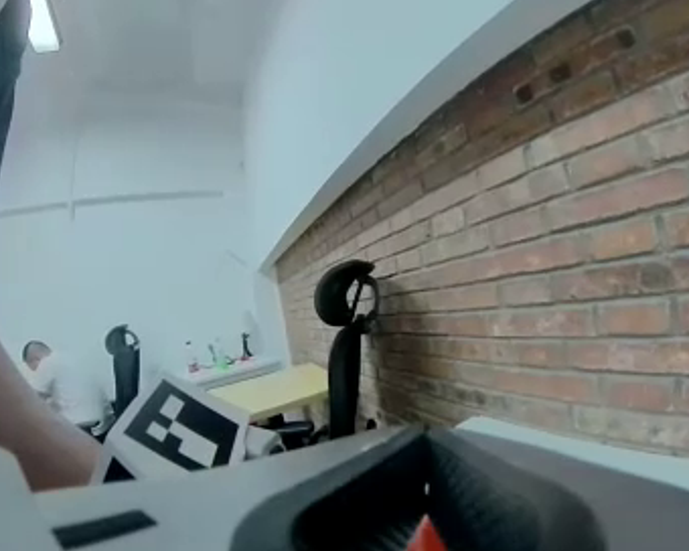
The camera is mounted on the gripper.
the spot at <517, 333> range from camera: 49 centimetres
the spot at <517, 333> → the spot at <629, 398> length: 22 centimetres
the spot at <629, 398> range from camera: 30 centimetres
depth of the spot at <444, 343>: 69 centimetres
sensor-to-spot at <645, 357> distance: 28 centimetres
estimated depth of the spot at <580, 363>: 37 centimetres
